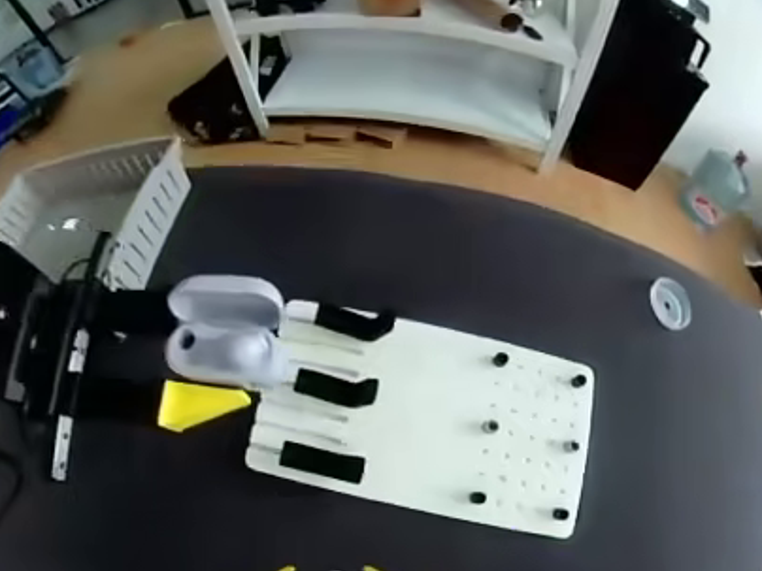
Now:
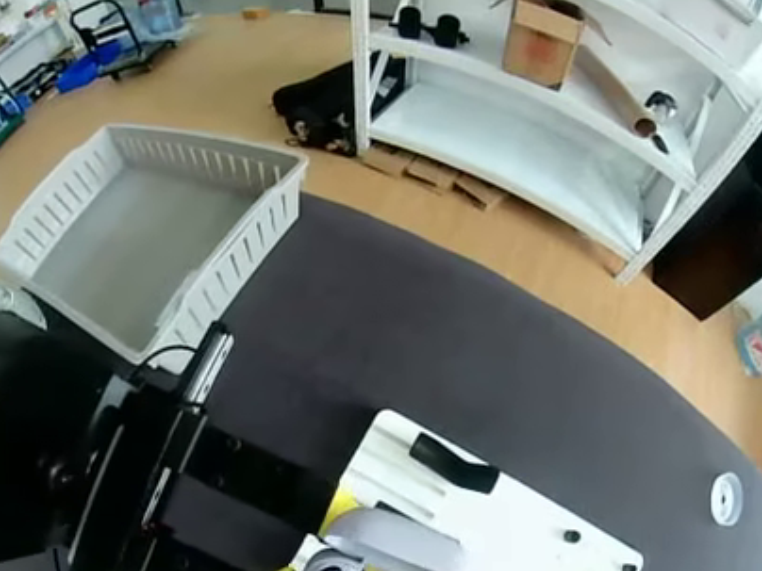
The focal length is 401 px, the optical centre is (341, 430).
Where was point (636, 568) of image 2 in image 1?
[586, 379]
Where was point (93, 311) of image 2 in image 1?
hidden
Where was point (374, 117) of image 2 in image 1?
[264, 97]
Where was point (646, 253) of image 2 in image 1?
[557, 139]
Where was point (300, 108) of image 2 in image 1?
[196, 109]
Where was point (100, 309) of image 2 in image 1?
hidden
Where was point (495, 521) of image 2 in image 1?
[410, 361]
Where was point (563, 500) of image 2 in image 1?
[482, 332]
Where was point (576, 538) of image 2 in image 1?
[504, 360]
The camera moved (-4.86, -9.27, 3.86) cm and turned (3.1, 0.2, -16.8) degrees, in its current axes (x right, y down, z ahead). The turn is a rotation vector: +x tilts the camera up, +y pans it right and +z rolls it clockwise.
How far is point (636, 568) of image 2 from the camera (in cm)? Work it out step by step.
Match in image 1: (586, 379)
Lens distortion: too large to triangulate
Estimated depth ≈ 27.9 cm
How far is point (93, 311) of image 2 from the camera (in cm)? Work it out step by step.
Match in image 1: hidden, so can't triangulate
Estimated depth ≈ 36.7 cm
